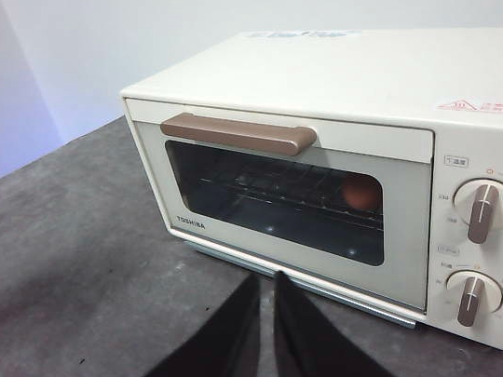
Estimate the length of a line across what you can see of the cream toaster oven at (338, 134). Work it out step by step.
True size ~ 27.8 cm
Opposite edges: (338, 31), (338, 300)
Size in the image = 300 - 31 = 269 px
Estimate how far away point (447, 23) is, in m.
0.606
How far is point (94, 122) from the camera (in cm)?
109.6
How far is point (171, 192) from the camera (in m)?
0.464
